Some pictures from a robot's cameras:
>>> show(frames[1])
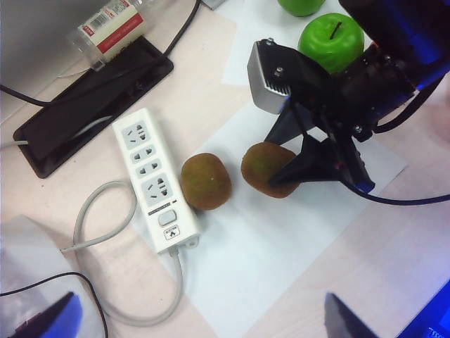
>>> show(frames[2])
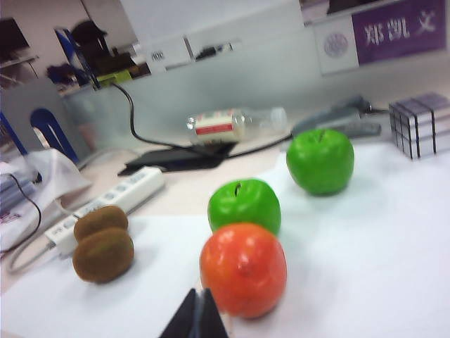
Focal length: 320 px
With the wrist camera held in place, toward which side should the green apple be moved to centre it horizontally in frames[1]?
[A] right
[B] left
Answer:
[B] left
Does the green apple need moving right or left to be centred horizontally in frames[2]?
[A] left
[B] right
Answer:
[A] left
